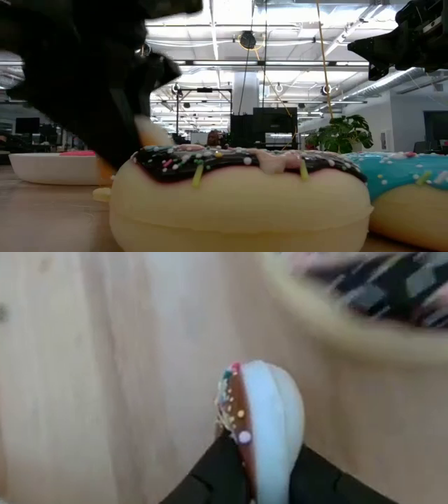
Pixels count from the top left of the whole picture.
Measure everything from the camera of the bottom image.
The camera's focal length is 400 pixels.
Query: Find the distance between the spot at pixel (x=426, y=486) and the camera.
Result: The camera is separated from the spot at pixel (x=426, y=486) by 11.5 cm.
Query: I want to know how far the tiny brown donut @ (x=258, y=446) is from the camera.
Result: The camera sees the tiny brown donut @ (x=258, y=446) at a depth of 8.3 cm.
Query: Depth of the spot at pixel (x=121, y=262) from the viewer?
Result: The depth of the spot at pixel (x=121, y=262) is 13.1 cm.
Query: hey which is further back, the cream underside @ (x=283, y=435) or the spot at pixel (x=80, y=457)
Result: Comparing the spot at pixel (x=80, y=457) and the cream underside @ (x=283, y=435), the more distant object is the spot at pixel (x=80, y=457).
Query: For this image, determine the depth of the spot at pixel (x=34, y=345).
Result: The depth of the spot at pixel (x=34, y=345) is 13.2 cm.
